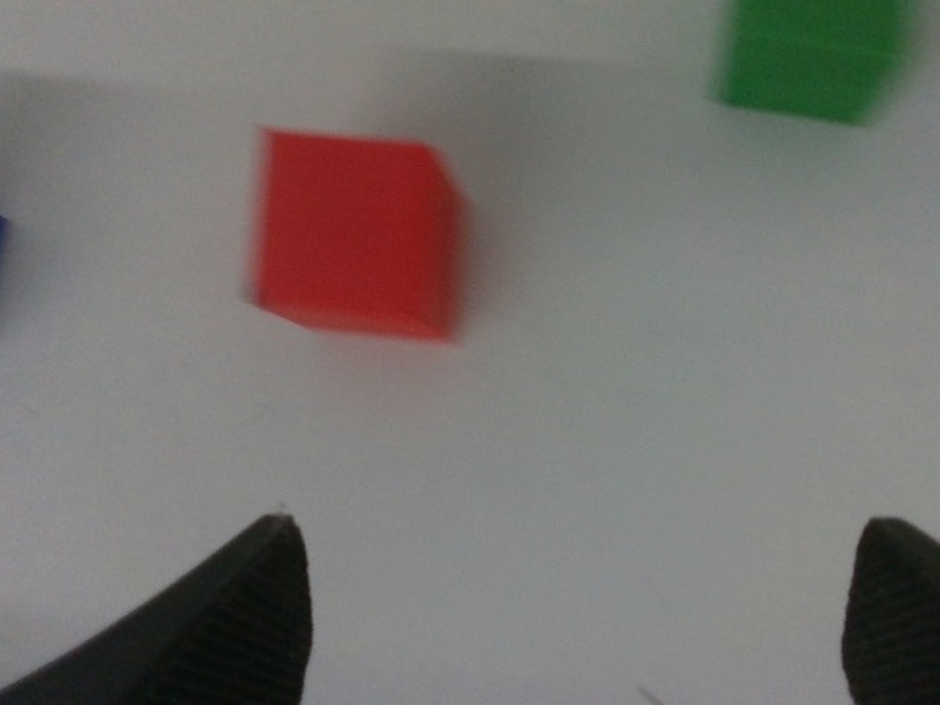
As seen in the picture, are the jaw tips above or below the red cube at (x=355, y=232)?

below

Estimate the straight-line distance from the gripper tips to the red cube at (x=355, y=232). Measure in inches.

6

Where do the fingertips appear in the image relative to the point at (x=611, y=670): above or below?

above

